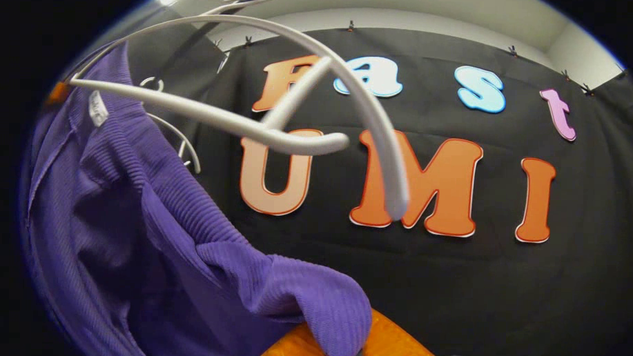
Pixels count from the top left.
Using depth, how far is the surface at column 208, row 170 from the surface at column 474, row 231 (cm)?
100.4 centimeters
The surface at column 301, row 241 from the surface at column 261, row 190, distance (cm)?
25.1 centimeters
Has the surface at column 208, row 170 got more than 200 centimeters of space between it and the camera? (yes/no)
no
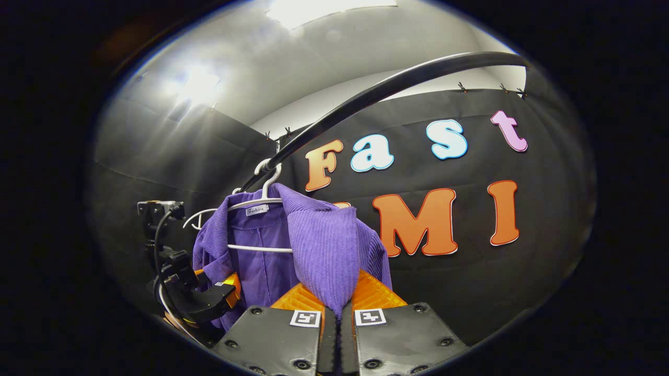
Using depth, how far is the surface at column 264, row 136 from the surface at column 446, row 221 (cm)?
145.5 centimeters
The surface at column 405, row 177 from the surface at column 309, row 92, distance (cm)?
227.9 centimeters
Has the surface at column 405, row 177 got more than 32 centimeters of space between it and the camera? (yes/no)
yes
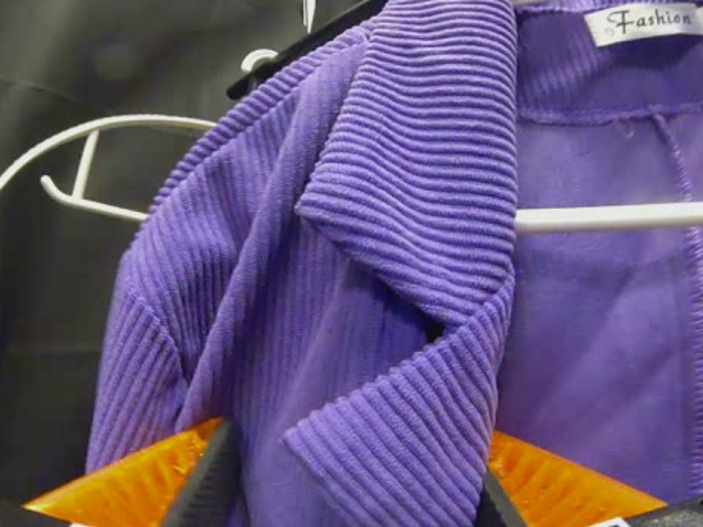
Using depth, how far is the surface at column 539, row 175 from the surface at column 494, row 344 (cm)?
7.3 centimeters
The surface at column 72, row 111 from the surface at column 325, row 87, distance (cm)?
60.4 centimeters
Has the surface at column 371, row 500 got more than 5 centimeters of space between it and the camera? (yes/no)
yes
